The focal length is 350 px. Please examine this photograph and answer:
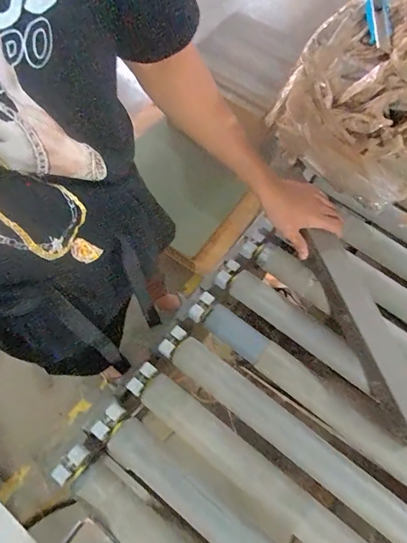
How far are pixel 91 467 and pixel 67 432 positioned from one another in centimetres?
81.2

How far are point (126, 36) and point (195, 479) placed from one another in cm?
57.6

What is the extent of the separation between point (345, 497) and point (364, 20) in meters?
0.710

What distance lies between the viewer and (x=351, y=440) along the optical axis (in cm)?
49.9

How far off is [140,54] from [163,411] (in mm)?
481

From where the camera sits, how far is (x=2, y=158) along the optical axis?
0.283 metres

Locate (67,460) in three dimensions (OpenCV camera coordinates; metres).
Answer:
(-0.181, 0.254, 0.486)

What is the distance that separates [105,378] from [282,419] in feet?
3.085

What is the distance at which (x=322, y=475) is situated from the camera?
19.32 inches

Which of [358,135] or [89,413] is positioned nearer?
[358,135]

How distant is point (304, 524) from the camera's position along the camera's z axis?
474mm

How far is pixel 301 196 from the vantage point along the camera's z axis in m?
0.568

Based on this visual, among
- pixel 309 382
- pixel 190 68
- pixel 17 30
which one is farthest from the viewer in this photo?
pixel 309 382

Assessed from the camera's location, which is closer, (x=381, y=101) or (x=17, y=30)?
(x=17, y=30)

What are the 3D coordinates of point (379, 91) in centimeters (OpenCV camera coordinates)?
(24.4, -24.8, 45.9)

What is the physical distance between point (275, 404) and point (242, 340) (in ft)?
0.347

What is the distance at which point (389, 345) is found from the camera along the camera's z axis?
498 mm

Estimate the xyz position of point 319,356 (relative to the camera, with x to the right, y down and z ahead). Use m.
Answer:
(0.190, 0.137, 0.559)

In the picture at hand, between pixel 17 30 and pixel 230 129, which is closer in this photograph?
pixel 17 30

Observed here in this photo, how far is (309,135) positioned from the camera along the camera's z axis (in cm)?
56.2

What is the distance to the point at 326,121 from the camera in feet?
1.718

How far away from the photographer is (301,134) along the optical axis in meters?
0.577

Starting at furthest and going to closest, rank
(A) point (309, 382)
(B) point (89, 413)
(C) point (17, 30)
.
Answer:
(B) point (89, 413) → (A) point (309, 382) → (C) point (17, 30)
